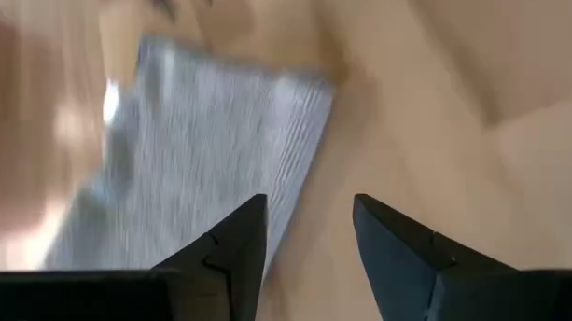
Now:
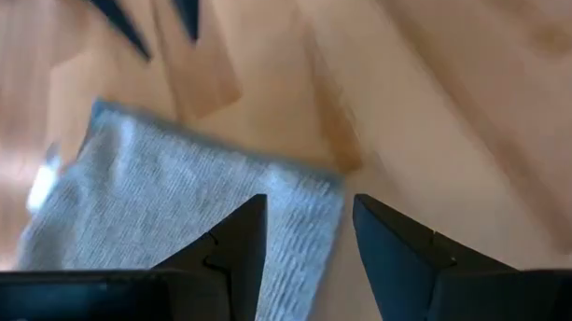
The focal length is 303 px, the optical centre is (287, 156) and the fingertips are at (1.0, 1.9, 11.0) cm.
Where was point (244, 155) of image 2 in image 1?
[259, 75]
